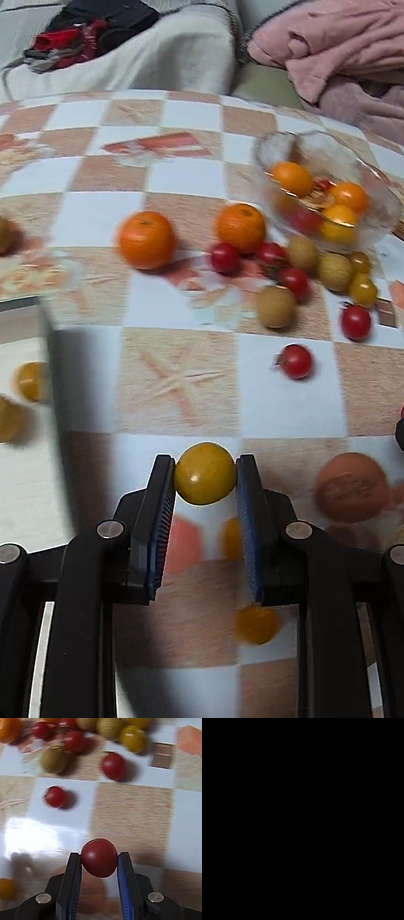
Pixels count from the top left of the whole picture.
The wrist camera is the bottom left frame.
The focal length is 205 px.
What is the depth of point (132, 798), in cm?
16.8
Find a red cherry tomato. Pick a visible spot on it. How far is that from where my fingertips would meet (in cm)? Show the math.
Where the fingertips would meet: at (99, 864), depth: about 12.9 cm
Red cherry tomato: at (99, 857), depth: about 11.5 cm
Forward = object depth - fingertip depth = 11.5 - 12.9 = -1.4 cm
Right of the fingertips: about 0.0 cm
Down from the fingertips: about -0.8 cm
Straight-line distance = sqrt(forward^2 + right^2 + down^2) = sqrt((-1.4)^2 + 0.0^2 + (-0.8)^2) = 1.6 cm
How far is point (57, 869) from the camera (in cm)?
17.0
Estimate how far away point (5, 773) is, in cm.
21.7
